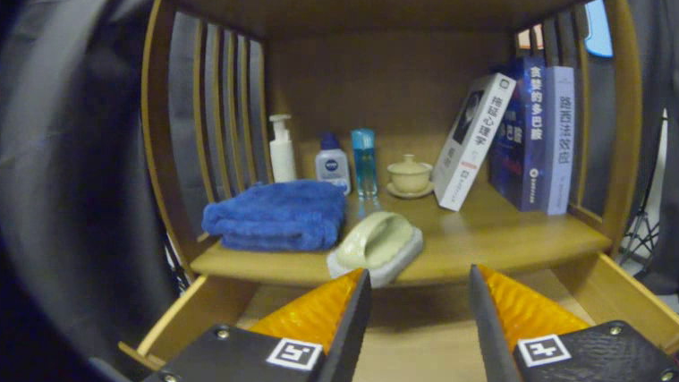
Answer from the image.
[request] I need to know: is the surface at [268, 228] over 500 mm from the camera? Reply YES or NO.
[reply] NO
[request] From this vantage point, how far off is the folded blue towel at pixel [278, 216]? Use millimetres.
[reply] 354 mm
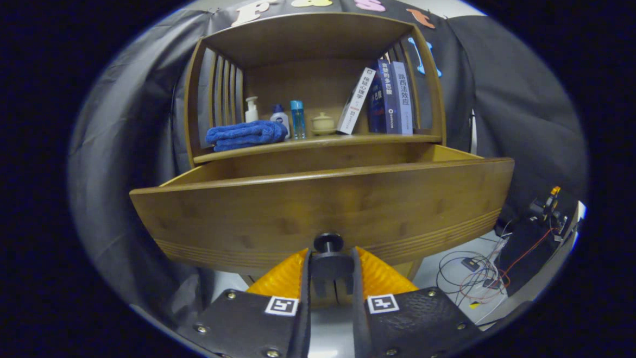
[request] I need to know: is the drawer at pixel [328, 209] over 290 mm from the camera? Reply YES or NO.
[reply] NO
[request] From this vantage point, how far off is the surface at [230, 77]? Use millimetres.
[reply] 432 mm
